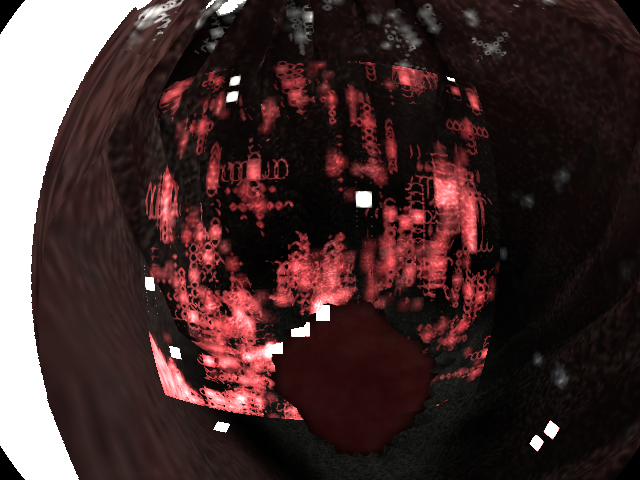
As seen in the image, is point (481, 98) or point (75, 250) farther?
point (481, 98)

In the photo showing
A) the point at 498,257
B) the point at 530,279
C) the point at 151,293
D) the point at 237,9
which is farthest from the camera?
the point at 498,257

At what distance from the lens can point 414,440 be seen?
0.672ft

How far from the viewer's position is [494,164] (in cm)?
13.1

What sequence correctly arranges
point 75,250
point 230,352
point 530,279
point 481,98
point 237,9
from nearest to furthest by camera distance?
point 75,250, point 237,9, point 481,98, point 530,279, point 230,352

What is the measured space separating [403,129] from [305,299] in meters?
0.285

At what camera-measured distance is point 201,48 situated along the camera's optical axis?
0.063 meters

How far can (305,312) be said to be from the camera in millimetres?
372

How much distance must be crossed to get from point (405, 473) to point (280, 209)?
0.317m

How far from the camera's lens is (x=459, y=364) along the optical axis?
10.28 inches

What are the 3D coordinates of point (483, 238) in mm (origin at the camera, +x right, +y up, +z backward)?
(167, 2, -194)

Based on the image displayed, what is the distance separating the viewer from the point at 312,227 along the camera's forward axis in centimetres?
27.8

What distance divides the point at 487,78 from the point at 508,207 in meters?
0.103

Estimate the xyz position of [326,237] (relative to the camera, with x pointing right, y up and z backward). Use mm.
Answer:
(8, 3, -297)

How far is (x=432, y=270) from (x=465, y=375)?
156 millimetres

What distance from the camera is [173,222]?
0.375 ft

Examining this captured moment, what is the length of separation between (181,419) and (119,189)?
8.0cm

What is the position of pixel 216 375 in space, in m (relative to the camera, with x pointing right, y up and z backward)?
(-0.090, -0.118, -0.161)

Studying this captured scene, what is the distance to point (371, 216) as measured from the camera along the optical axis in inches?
11.38

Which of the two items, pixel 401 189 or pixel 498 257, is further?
pixel 401 189

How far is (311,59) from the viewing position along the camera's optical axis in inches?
4.55

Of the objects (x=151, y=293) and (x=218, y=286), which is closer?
(x=151, y=293)

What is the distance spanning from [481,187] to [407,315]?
0.840ft
